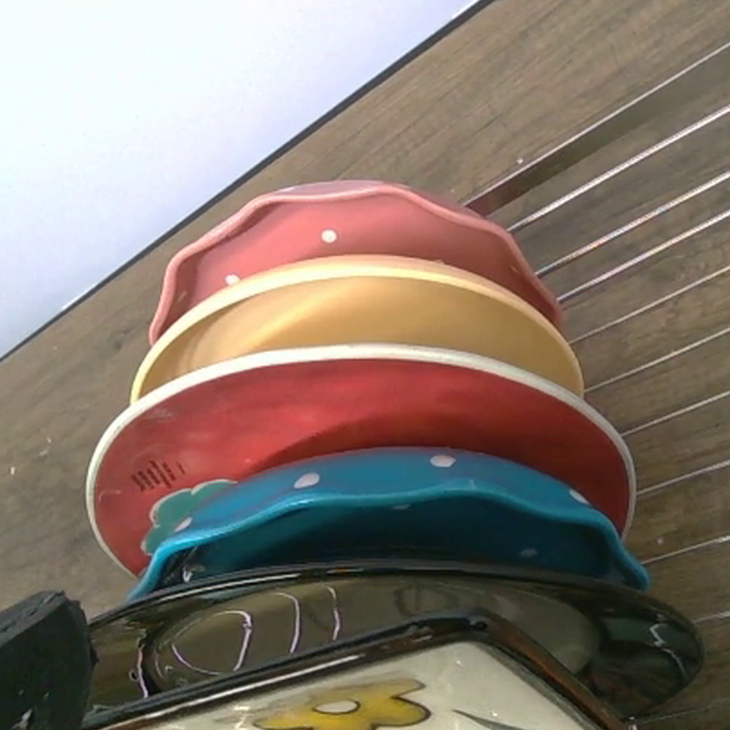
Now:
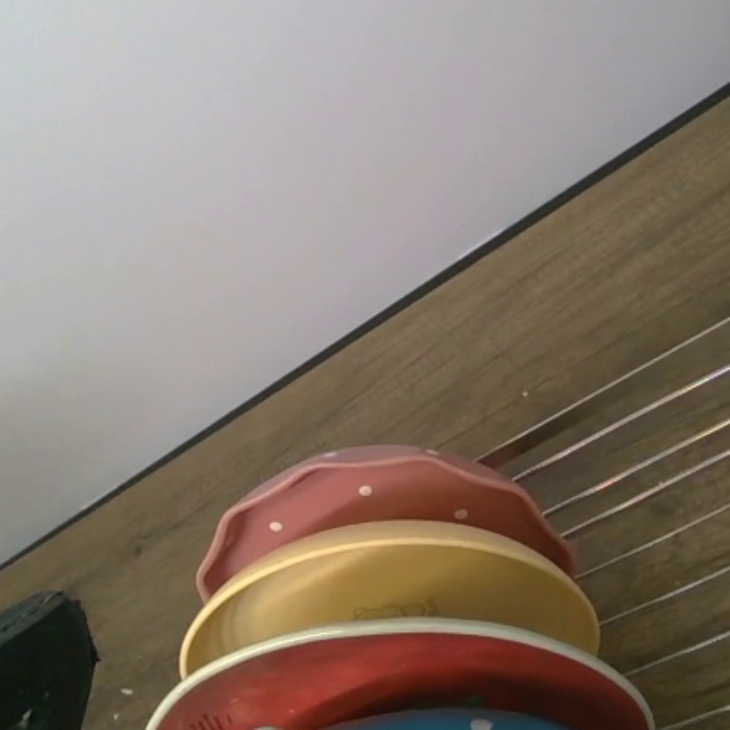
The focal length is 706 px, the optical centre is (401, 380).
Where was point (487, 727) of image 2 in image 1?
[449, 462]
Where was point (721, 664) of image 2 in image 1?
[711, 430]
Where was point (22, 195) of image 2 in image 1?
out of view
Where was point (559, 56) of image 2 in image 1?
out of view
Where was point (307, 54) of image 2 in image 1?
out of view
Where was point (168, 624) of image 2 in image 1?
hidden
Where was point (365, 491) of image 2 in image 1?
[328, 236]
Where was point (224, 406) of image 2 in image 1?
[200, 194]
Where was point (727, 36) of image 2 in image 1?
out of view
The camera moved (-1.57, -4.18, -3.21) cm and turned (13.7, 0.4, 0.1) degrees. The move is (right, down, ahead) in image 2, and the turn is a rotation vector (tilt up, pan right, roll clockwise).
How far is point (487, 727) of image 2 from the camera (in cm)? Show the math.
Match in image 1: (449, 462)
Lens distortion: small
Without the rotation = (449, 462) rotated by (-13.7, -0.4, -0.1) degrees = (447, 641)
Parallax in y = 641 - 727 = -86 px
Pixels from centre = 641 - 380 = 261 px
Depth = (focal length · move down - pixels from centre · move ahead) / parallax = (706 · (-4.18) - 261 · (-3.21)) / (-86) = (-2951.08 - (-837.81)) / (-86) = -2113.27 / (-86) = 24.6 cm
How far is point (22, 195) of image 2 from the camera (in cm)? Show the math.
Match in image 1: out of view, so can't triangulate
Depth by eye ≈ 55.9 cm
